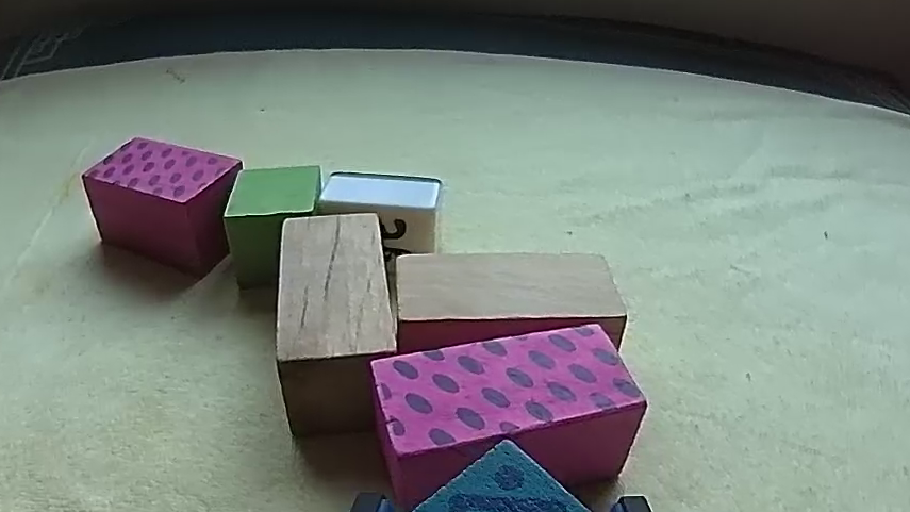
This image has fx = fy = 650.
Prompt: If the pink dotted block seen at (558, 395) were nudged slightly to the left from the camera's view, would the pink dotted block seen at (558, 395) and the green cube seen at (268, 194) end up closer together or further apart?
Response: Closer together.

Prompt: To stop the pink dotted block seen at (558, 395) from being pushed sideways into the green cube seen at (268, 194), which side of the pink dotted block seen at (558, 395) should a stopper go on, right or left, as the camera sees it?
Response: Left.

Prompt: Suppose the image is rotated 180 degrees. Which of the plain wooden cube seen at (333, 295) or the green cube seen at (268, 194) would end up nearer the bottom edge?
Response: The green cube.

